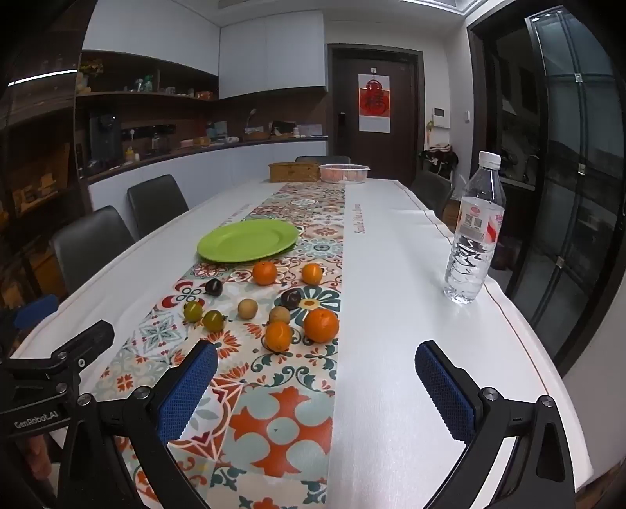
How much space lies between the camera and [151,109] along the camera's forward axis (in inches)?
49.64

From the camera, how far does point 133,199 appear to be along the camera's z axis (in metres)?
0.907

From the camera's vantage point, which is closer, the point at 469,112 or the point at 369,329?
the point at 369,329

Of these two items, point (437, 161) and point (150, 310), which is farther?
point (437, 161)

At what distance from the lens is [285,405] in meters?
0.199

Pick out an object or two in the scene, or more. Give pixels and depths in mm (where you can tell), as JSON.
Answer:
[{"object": "water bottle", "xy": [475, 231]}, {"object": "green plate", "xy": [249, 239], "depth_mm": 524}]

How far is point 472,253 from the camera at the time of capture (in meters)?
0.276

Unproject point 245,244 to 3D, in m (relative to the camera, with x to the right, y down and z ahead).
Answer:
(-0.152, -0.055, 0.502)

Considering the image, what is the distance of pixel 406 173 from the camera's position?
2.358 metres

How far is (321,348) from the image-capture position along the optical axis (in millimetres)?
263

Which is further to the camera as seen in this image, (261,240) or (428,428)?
(261,240)

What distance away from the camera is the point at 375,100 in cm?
201.8

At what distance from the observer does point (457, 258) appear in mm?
300

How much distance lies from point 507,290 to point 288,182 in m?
1.539

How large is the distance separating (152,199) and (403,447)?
1389 mm

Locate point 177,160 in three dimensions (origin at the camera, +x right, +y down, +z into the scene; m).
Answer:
(-0.911, -0.717, 1.276)

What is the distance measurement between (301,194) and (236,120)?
188.1 cm

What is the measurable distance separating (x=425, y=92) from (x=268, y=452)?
273.6 cm
